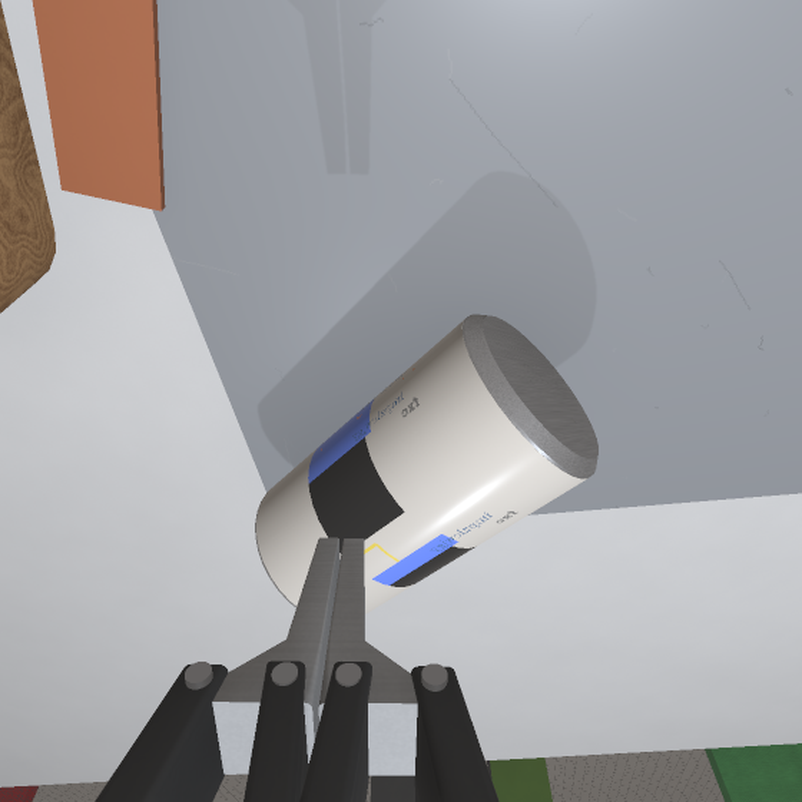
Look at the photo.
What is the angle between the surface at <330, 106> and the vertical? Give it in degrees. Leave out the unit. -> 90
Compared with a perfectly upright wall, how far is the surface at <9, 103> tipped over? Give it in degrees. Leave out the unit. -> 0
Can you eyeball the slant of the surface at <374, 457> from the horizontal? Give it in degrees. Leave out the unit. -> 60
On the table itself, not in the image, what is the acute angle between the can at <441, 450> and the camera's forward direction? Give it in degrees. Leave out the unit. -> 43
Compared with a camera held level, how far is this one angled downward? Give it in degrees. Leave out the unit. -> 52
